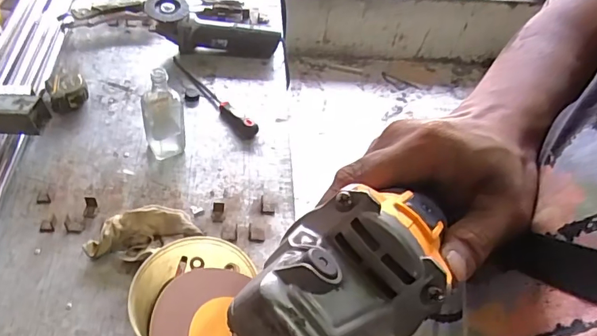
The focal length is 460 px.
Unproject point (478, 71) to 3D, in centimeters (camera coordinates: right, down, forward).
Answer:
(85.1, -45.8, 240.8)

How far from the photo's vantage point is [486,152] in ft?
0.898

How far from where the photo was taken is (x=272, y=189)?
0.830 meters

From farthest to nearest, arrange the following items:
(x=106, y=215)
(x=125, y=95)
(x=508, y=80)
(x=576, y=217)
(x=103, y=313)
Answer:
(x=125, y=95) → (x=106, y=215) → (x=103, y=313) → (x=508, y=80) → (x=576, y=217)

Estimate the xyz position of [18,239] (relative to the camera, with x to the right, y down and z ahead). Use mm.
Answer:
(-454, 115, 689)

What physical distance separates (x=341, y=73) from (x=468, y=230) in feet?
7.528

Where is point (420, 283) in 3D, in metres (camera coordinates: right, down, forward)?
(0.050, 0.049, 0.201)

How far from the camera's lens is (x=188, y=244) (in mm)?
610

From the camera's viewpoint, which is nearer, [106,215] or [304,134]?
[106,215]

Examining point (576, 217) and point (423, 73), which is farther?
point (423, 73)

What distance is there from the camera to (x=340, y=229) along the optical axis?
0.208 m

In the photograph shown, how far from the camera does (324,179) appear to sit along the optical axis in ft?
6.790

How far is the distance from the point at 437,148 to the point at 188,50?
2.898ft

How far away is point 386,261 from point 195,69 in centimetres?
89.3

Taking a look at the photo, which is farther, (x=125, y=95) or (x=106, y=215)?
(x=125, y=95)

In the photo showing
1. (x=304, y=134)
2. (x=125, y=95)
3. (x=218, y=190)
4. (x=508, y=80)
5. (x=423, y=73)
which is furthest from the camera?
(x=423, y=73)

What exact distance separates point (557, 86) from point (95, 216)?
0.661 meters

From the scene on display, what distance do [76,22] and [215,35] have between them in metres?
0.331

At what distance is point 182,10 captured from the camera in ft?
3.304

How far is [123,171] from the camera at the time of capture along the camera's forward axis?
810mm

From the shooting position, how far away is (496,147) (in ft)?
0.913

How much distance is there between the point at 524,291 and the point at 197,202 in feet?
1.988

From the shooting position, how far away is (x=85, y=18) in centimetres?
103.6
